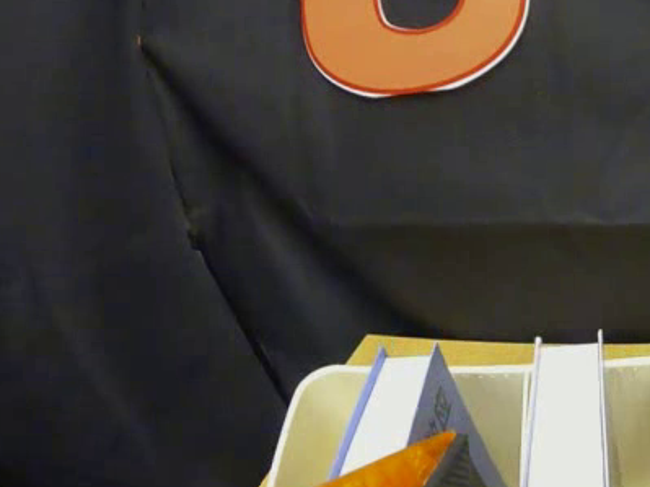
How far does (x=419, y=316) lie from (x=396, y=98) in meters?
0.299

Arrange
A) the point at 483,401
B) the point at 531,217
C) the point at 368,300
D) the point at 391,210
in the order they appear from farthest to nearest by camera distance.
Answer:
1. the point at 368,300
2. the point at 391,210
3. the point at 531,217
4. the point at 483,401

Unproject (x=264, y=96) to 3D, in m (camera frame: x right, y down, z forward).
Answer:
(-0.088, -0.195, 0.623)

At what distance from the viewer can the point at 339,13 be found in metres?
0.530

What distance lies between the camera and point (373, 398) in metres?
0.243

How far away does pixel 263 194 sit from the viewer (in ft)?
2.295

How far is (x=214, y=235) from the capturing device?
773 mm

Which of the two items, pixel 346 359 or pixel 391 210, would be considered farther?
pixel 346 359

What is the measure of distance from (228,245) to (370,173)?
29.0 cm

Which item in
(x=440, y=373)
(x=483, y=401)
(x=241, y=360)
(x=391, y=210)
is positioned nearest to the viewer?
(x=440, y=373)

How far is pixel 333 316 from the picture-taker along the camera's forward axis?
0.745m

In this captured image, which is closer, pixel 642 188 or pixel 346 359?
pixel 642 188

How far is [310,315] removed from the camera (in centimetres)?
76.9

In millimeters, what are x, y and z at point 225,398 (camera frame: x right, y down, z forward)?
(-189, 275, 822)

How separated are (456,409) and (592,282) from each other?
0.979 feet

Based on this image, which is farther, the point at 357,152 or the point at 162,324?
the point at 162,324

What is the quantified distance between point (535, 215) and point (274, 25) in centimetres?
39.9

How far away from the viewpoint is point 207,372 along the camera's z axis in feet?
2.642

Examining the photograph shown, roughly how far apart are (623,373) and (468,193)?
0.307 meters

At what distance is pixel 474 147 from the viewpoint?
499mm

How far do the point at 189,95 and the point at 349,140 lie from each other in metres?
0.262

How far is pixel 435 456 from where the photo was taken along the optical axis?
136 millimetres

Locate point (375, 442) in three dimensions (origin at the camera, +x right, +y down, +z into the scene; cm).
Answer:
(1.4, 9.7, 21.5)
